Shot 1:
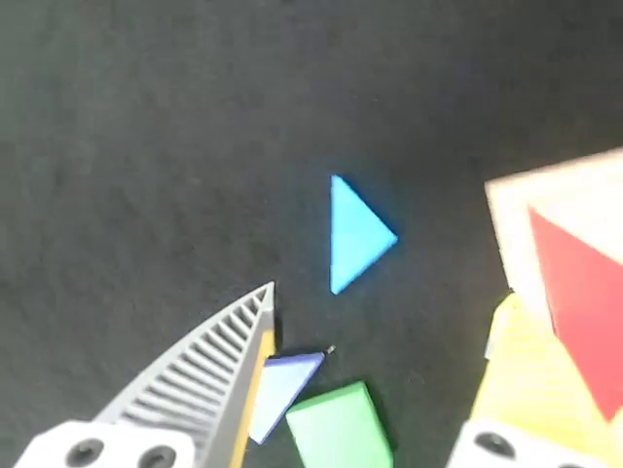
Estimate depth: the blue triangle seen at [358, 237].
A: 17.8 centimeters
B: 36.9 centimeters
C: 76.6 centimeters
A
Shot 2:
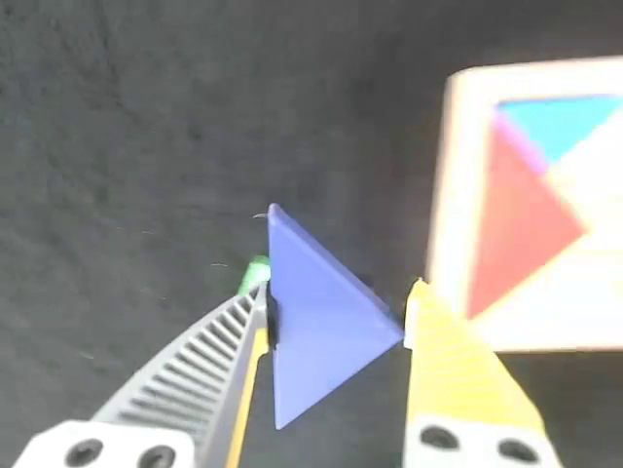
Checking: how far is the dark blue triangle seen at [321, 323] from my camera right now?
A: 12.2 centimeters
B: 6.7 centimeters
A
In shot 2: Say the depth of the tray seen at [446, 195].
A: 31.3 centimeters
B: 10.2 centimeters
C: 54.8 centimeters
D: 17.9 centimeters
D
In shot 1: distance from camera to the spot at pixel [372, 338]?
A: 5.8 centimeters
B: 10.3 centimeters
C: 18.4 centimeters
C
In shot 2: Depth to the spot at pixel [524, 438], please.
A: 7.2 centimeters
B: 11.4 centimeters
A
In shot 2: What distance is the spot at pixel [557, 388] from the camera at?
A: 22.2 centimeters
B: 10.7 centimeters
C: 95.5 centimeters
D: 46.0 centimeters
A
